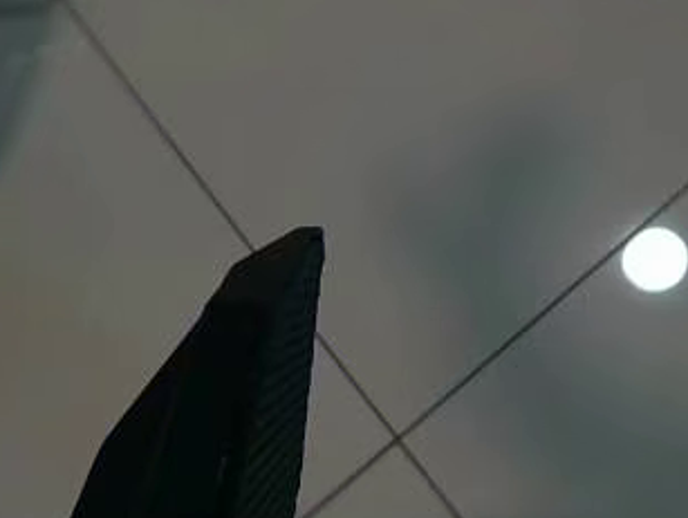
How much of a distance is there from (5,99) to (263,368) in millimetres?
846

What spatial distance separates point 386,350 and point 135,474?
652mm

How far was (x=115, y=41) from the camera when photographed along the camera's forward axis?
0.838 m

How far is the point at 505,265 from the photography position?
0.709 meters

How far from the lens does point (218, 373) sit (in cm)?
8.3

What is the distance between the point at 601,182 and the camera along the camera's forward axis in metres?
0.701

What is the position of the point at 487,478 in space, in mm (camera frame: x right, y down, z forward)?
(107, 160, 690)

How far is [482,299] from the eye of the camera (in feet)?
2.330

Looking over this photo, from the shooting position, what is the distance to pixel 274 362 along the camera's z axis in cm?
8.7

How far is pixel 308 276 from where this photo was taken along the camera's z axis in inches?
4.09

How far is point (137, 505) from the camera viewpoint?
0.074 metres

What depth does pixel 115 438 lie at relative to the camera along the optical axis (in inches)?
3.23

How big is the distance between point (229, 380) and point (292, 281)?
0.64 inches

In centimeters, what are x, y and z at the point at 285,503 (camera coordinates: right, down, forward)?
(-0.5, 2.3, 9.0)

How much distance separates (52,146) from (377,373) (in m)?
0.364

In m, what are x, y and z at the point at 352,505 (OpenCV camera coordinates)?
(0.008, 0.183, 0.716)
